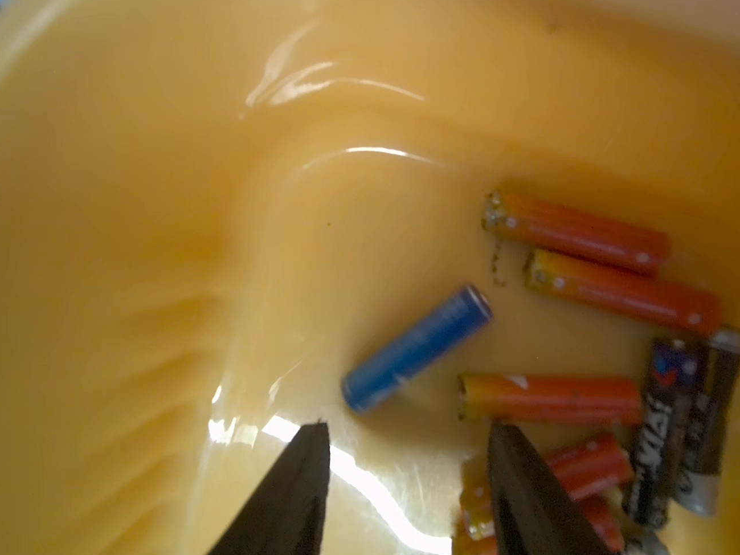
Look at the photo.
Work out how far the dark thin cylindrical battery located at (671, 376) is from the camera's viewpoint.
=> Maybe 3.6 in.
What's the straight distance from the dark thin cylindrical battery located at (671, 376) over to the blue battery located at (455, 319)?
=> I'd say 2.1 in.
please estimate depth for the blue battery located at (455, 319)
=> Roughly 4.0 in from the viewpoint.
